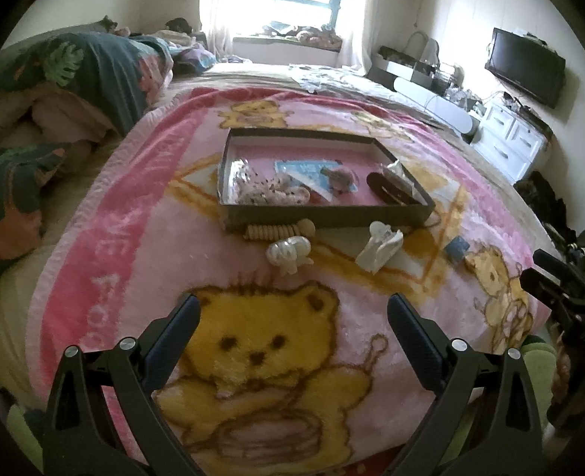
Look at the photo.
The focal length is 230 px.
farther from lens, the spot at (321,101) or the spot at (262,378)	spot at (321,101)
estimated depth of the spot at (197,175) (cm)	33.0
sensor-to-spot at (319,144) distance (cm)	42.8
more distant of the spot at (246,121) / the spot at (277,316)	spot at (246,121)
